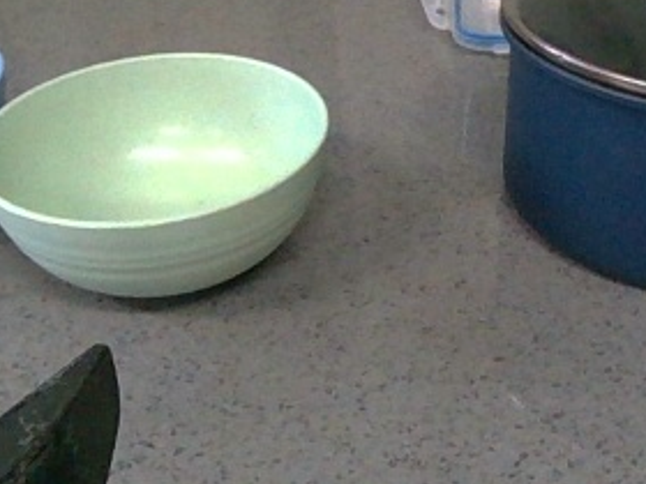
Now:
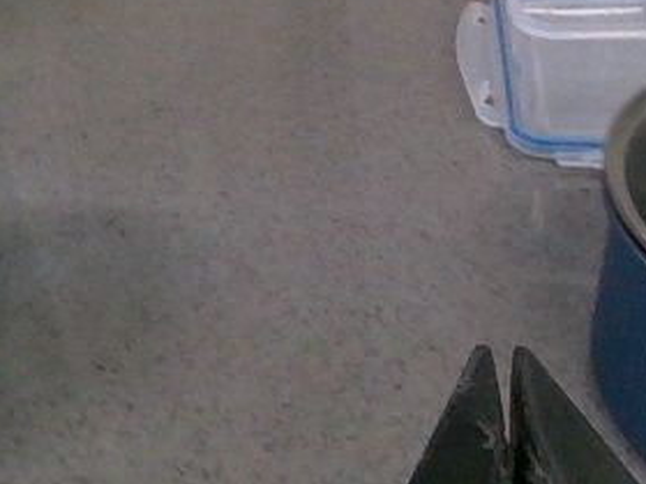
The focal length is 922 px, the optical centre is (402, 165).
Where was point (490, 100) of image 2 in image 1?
[441, 11]
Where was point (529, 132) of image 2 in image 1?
[472, 30]
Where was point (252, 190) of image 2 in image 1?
hidden
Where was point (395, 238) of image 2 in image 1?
[354, 105]
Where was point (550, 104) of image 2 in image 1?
[488, 5]
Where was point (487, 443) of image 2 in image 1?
on the gripper
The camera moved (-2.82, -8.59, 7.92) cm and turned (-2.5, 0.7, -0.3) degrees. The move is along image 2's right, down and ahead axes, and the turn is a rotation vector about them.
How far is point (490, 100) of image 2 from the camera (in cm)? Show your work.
In image 1: (441, 11)
Lens distortion: small
Corrected for the turn = (441, 11) rotated by (2.5, -0.7, 0.3) degrees = (431, -30)
Parallax in y = -30 − 100 = -130 px
Pixels from centre = -30 − 165 = -195 px
Depth = (focal length × move down − pixels from centre × move ahead) / parallax = (922 × (-8.59) − (-195) × 7.92) / (-130) = (-7919.98 − (-1544.4)) / (-130) = -6375.58 / (-130) = 49.0 cm
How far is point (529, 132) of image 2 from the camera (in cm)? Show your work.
In image 1: (472, 30)
Lens distortion: small
Corrected for the turn = (472, 30) rotated by (2.5, -0.7, 0.3) degrees = (462, -11)
Parallax in y = -11 − 132 = -143 px
Pixels from centre = -11 − 165 = -176 px
Depth = (focal length × move down − pixels from centre × move ahead) / parallax = (922 × (-8.59) − (-176) × 7.92) / (-143) = (-7919.98 − (-1393.92)) / (-143) = -6526.06 / (-143) = 45.6 cm
